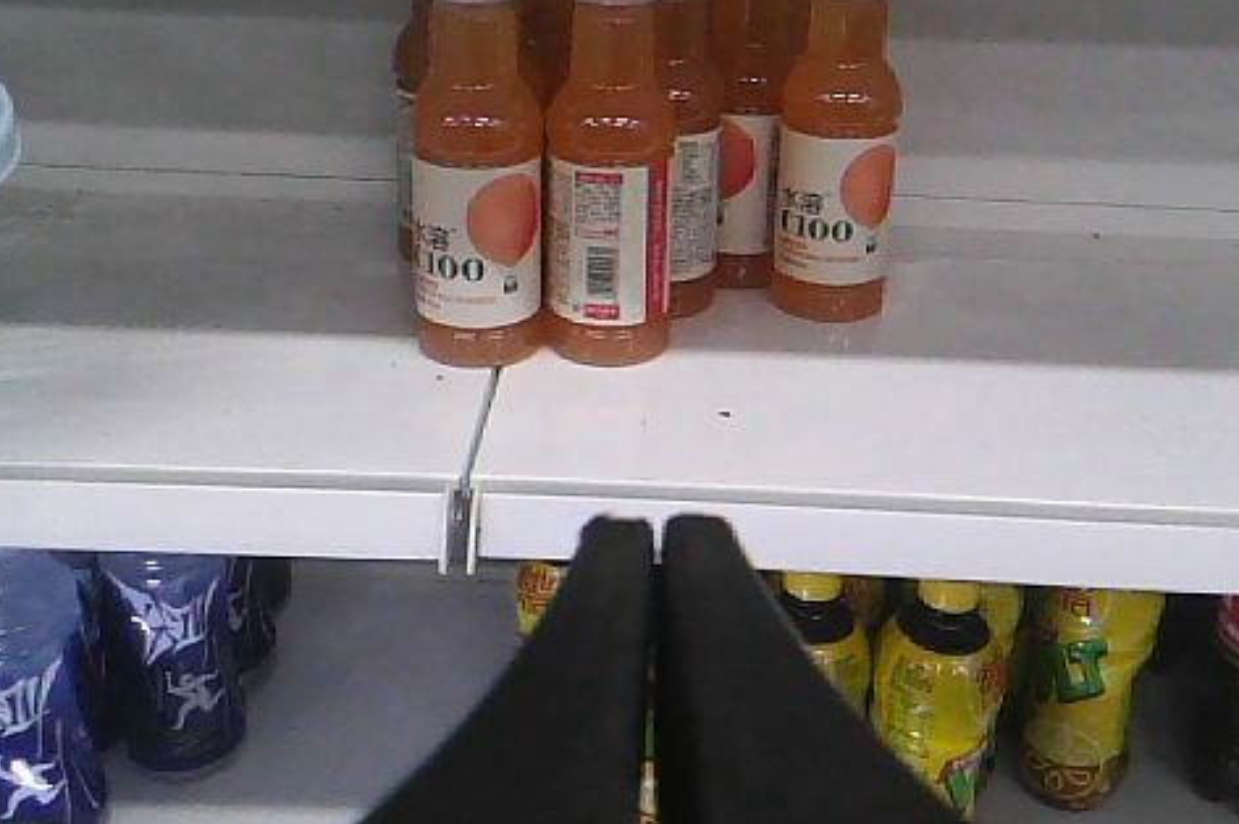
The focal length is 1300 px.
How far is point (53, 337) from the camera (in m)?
0.661
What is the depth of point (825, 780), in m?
0.075
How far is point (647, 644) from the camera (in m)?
0.094
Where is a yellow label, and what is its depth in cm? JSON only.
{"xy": [1090, 641], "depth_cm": 73.7}
